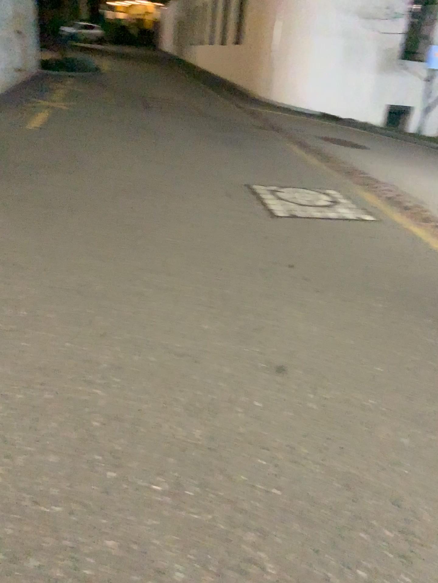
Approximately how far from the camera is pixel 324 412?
213cm

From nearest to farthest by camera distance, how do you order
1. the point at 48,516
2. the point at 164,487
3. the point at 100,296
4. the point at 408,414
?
the point at 48,516, the point at 164,487, the point at 408,414, the point at 100,296

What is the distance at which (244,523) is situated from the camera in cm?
158

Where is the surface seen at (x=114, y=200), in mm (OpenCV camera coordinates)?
(-923, -753, 4301)

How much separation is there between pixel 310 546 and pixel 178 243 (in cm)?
247

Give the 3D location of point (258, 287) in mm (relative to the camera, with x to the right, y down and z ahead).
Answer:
(259, 12, 3168)

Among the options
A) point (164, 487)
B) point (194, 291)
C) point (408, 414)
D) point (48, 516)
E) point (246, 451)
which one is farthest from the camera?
point (194, 291)

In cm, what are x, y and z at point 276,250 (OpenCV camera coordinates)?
(45, -27, 378)

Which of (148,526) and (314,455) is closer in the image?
(148,526)

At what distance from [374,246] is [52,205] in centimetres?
273

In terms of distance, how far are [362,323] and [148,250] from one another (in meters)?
1.54

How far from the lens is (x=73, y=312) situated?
257 centimetres

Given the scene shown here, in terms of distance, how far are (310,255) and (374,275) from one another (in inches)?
19.9

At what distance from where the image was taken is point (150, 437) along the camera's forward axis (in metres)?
1.86

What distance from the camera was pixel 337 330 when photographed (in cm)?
280

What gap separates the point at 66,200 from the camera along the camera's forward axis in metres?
4.12

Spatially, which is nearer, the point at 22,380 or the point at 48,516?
the point at 48,516

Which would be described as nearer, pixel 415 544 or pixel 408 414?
pixel 415 544

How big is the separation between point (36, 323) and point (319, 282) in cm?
187

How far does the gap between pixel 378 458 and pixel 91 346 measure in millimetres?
1368

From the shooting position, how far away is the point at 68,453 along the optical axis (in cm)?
173

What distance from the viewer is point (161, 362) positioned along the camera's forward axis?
7.55 ft

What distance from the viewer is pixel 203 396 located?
6.95 ft
